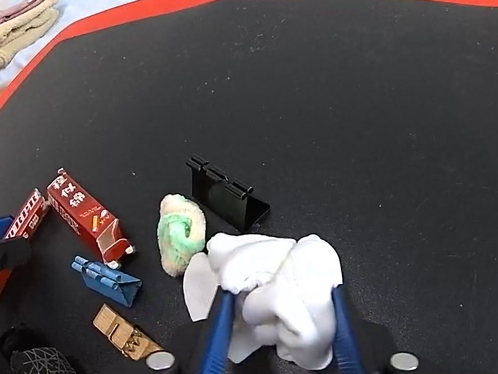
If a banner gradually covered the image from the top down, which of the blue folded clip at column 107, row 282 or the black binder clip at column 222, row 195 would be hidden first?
the black binder clip
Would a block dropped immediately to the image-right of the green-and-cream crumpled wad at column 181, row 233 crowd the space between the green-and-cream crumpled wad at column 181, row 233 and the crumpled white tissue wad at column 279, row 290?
yes
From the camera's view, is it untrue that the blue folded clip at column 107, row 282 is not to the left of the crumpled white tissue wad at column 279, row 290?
yes
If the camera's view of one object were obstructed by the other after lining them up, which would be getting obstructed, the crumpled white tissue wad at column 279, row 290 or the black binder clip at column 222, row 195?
the black binder clip
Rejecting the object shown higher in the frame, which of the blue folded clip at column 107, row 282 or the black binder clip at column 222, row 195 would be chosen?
the blue folded clip
